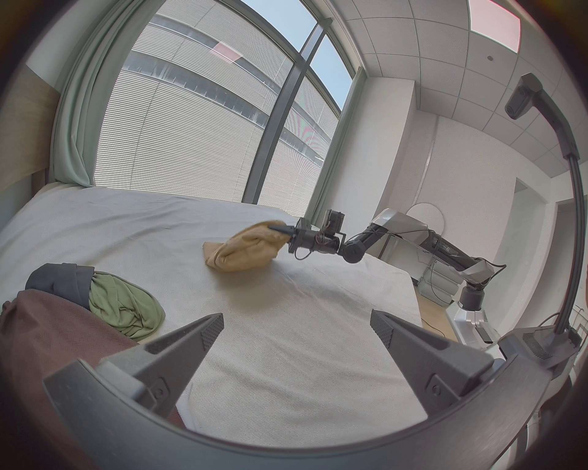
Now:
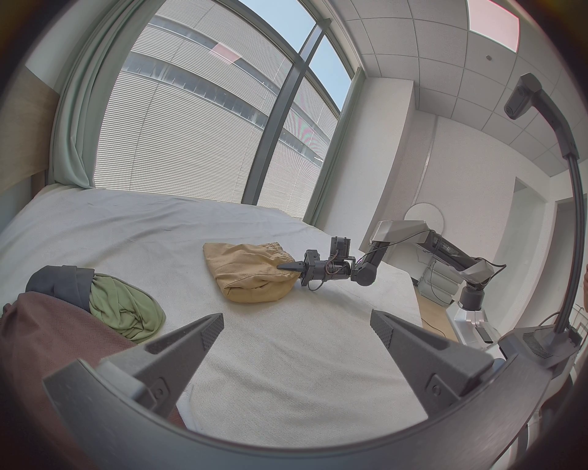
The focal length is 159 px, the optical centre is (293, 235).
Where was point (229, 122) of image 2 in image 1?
[230, 121]
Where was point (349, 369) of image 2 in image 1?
[349, 368]
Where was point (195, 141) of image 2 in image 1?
[196, 140]
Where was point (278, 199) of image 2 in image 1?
[278, 198]
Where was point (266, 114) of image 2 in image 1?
[267, 113]
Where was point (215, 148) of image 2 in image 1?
[215, 147]
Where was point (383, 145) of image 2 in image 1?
[384, 145]
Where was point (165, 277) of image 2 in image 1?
[165, 275]
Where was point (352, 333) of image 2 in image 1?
[352, 333]
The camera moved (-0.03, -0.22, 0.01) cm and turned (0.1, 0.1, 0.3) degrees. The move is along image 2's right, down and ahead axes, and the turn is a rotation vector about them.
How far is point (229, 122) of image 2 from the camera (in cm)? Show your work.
Match in image 1: (230, 121)
Lens distortion: too large to triangulate
Depth by eye ≈ 109.0 cm
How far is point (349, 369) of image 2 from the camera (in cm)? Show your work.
Match in image 1: (349, 368)
Lens distortion: too large to triangulate
Depth by eye ≈ 23.3 cm
